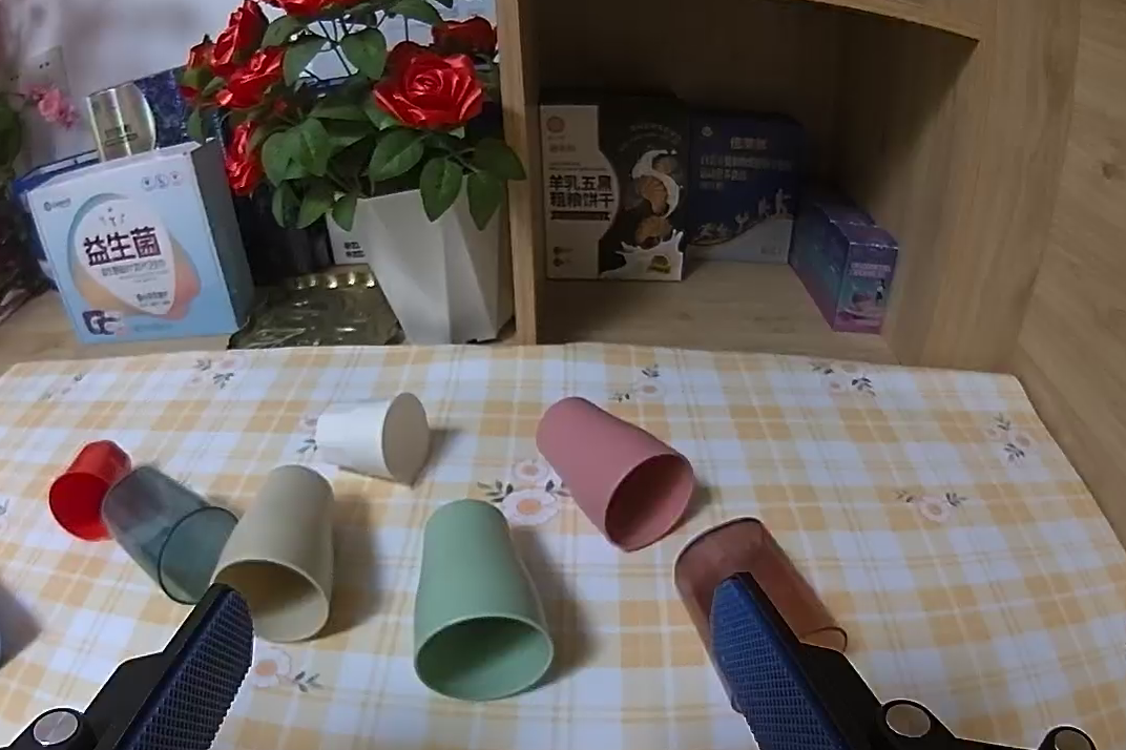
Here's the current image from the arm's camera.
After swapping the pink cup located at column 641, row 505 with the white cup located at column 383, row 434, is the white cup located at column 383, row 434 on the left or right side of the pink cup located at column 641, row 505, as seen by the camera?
right
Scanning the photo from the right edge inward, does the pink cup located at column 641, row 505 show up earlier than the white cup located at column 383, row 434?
yes
